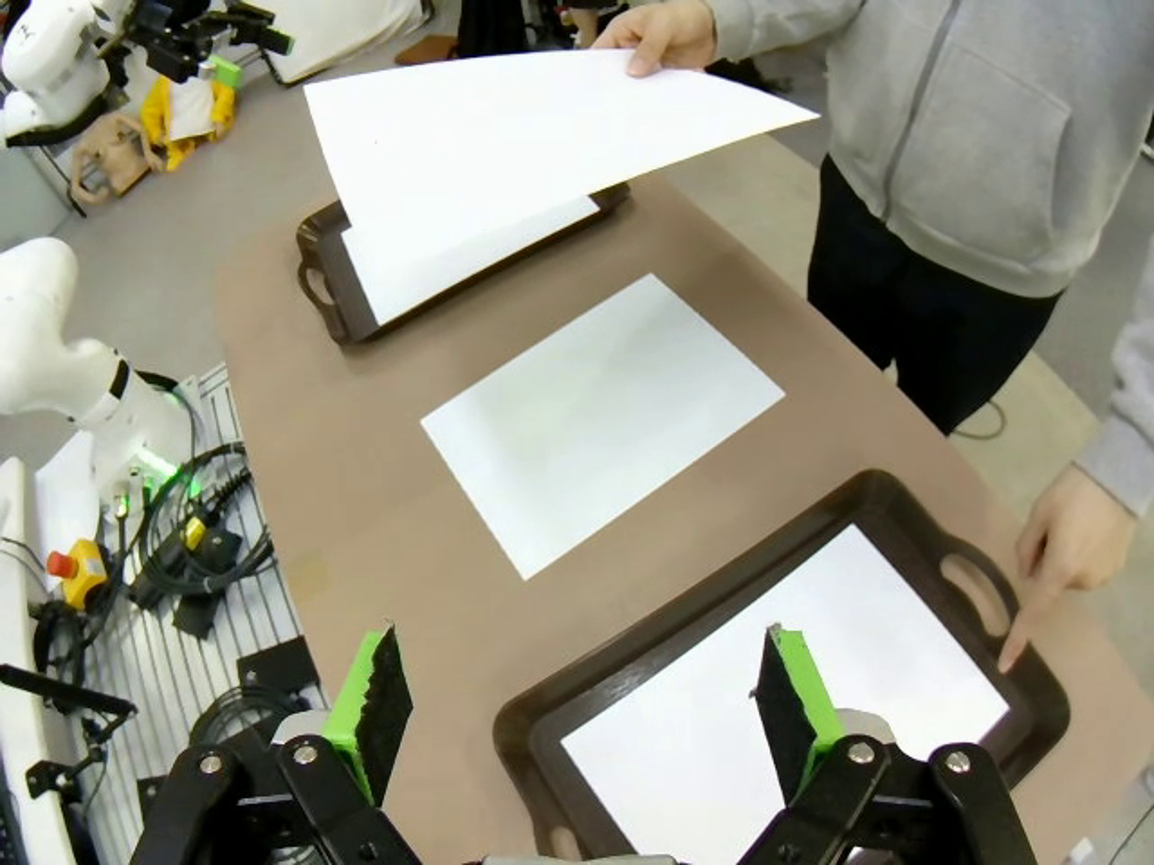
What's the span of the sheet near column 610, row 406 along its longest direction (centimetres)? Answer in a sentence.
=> It comes to about 29.3 cm.
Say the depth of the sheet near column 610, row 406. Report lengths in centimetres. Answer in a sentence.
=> The camera is 62.1 cm from the sheet near column 610, row 406.
